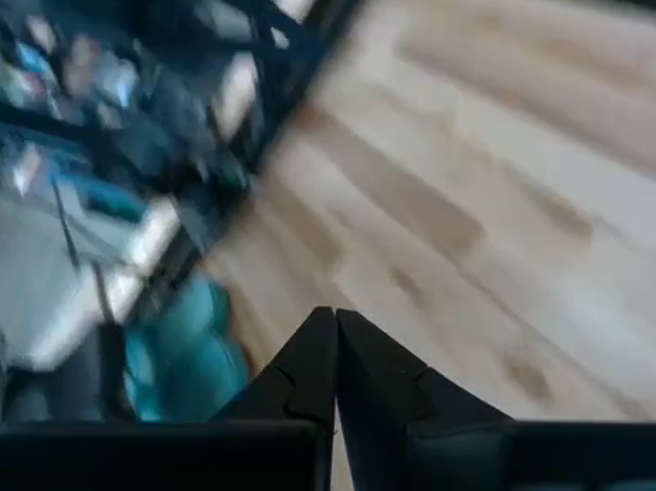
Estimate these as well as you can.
> In this photo, does pixel x=435, y=135 lie less than 78 centimetres from the point the shot was taken from? Answer yes or no.
Yes.
> Report the point-to-point distance between pixel x=159, y=343 and pixel x=305, y=302. (Unit: centimeters)
24.1
> Is the camera more than 20 centimetres away from pixel x=143, y=170? Answer yes or no.
Yes.
